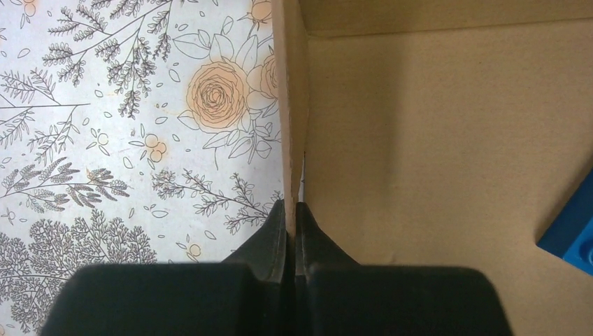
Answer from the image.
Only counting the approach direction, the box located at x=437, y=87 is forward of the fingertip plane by 4.1 centimeters.
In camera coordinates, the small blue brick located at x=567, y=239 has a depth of 12.3 centimeters.
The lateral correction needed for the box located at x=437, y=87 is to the right.
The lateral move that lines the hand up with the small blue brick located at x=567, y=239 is 11.4 centimeters to the right.
